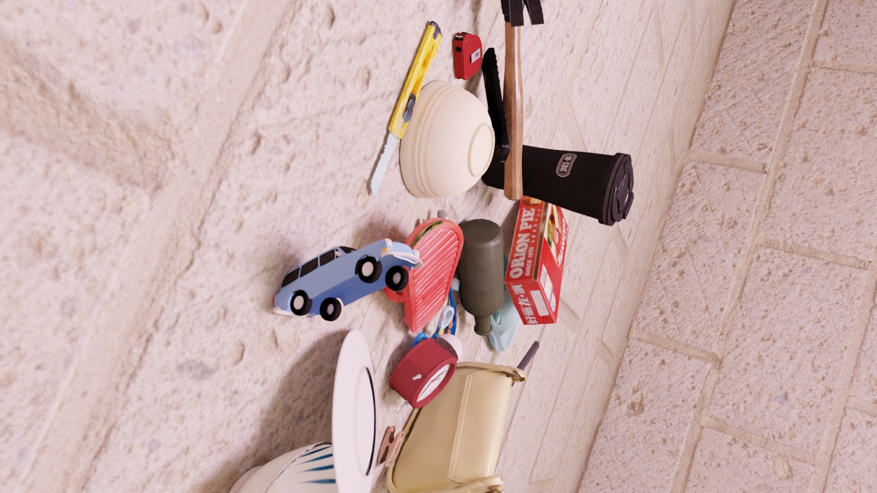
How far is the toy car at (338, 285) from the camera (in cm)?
60.1
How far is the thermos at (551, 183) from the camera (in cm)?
94.3
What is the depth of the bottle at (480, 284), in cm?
98.9
